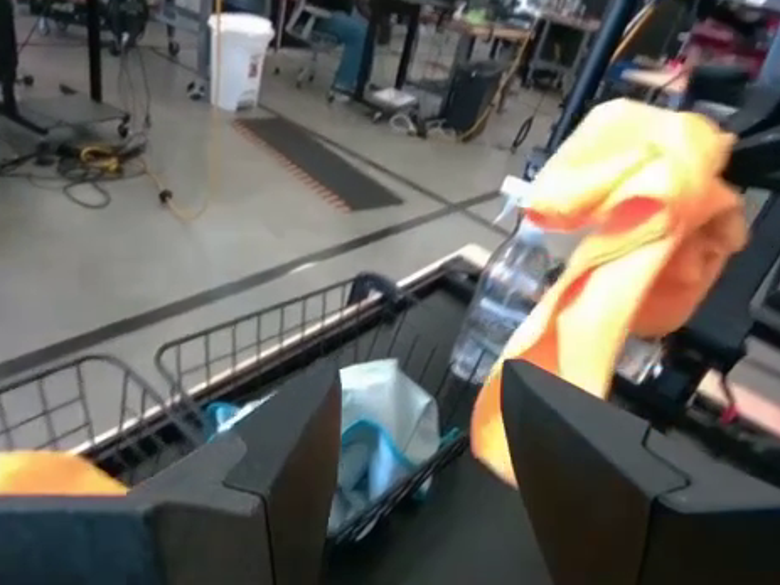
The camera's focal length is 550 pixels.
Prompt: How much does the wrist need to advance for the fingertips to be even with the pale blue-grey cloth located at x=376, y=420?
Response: About 32.2 centimeters.

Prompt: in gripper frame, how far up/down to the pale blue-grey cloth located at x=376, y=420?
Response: Down by 22.3 centimeters.

